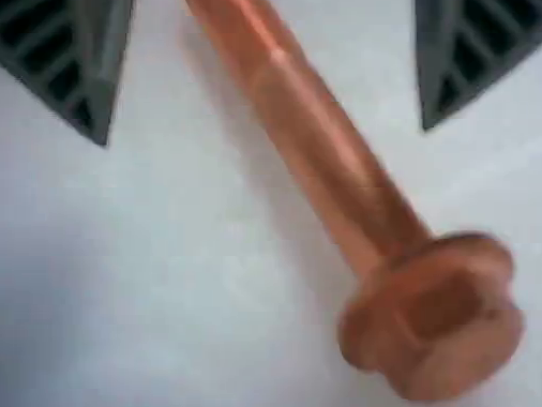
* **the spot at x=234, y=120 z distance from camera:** 14.2cm.
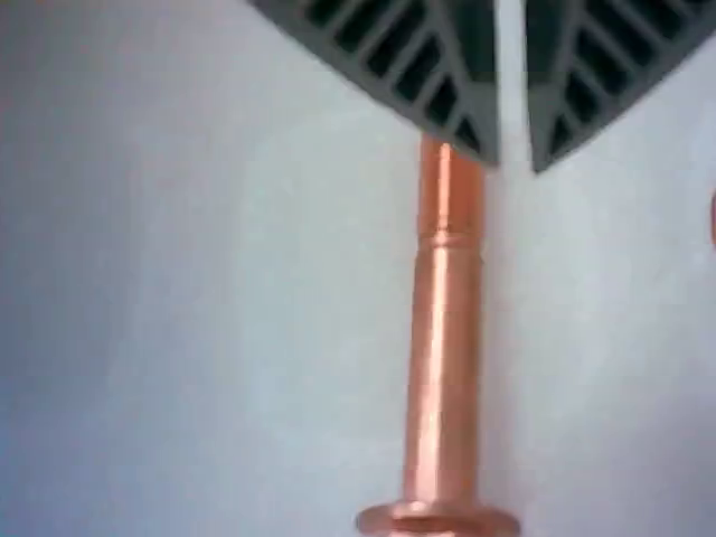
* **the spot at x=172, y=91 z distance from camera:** 15.8cm.
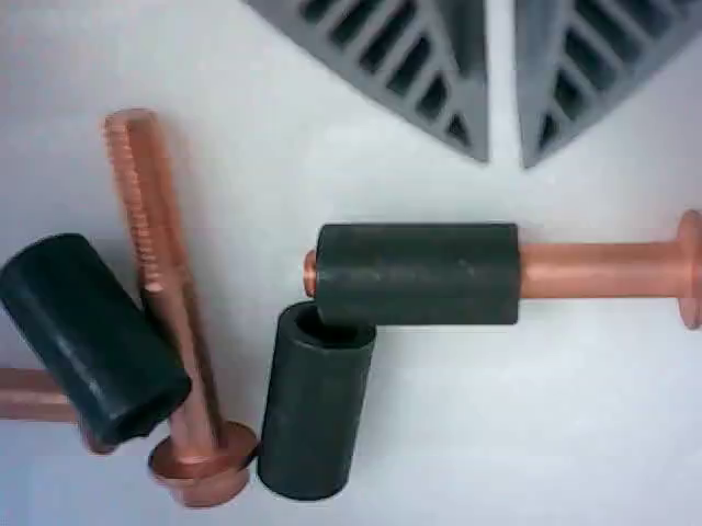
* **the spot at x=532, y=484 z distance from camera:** 14.9cm.
